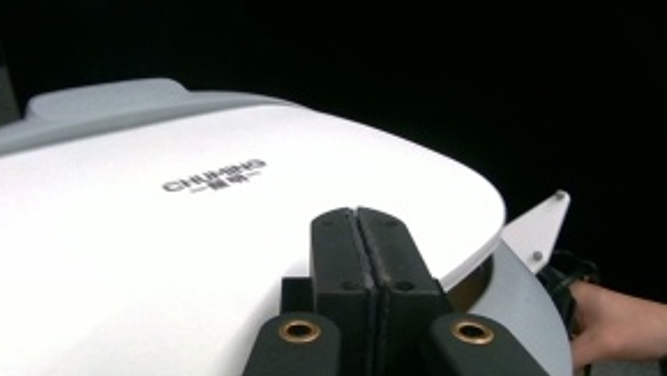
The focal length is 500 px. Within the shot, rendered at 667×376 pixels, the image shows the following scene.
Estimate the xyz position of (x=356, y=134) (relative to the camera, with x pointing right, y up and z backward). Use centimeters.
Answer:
(1.0, 2.3, -22.3)

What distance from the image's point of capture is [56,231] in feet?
0.430

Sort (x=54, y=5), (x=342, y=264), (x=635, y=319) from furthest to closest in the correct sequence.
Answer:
(x=54, y=5) > (x=635, y=319) > (x=342, y=264)

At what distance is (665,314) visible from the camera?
0.406m

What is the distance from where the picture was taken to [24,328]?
8.9cm

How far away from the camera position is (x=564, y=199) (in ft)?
1.245

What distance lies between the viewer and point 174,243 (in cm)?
13.3

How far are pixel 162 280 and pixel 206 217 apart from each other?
43 mm

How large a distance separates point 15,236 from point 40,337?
51mm

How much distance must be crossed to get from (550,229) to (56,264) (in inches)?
13.40

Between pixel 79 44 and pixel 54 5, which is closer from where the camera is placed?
pixel 54 5

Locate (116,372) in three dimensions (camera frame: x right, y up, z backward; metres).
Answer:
(-0.038, -0.032, -0.083)

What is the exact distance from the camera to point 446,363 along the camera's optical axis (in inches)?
2.61

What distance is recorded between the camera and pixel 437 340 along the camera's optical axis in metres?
0.070

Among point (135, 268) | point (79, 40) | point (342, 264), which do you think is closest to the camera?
point (342, 264)

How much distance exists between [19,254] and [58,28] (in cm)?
155.8

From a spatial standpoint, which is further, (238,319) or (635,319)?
(635,319)

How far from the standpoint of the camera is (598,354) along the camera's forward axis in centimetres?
39.4

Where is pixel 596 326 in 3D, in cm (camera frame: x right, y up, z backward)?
(20.9, -11.1, -40.2)

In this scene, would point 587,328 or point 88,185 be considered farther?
point 587,328

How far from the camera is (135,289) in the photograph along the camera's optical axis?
106 millimetres

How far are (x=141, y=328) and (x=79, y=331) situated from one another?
11mm

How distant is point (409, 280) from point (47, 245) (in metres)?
0.095
